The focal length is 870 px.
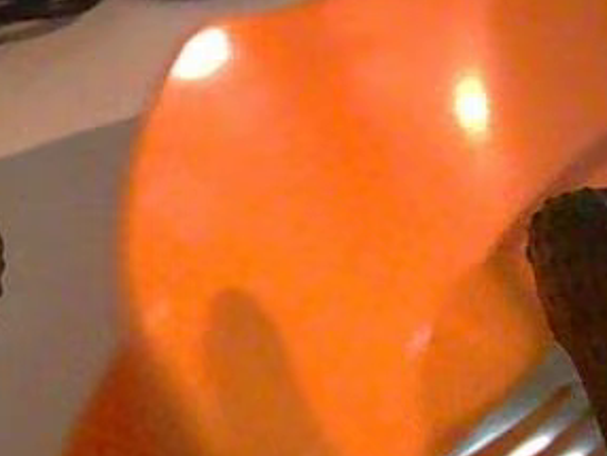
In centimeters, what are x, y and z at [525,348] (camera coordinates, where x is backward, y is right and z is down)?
(-19.4, 4.7, 2.6)

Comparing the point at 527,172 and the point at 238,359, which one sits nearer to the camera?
the point at 238,359

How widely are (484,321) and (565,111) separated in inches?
2.26

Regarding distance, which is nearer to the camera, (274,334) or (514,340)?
(274,334)

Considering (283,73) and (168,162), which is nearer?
(168,162)

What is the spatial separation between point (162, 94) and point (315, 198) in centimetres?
4.2

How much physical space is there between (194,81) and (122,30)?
0.164 m

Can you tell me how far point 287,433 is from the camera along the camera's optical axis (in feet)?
0.490

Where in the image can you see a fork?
(578, 427)

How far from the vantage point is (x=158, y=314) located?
5.78 inches

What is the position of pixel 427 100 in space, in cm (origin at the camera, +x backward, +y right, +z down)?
(-21.4, 3.0, -3.1)

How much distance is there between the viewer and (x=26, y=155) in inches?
11.14

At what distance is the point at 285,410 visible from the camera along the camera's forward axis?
15.5cm

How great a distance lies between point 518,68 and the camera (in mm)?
218

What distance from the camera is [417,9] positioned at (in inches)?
8.50

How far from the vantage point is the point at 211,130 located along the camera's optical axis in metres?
0.186

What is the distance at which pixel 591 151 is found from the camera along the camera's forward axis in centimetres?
21.5
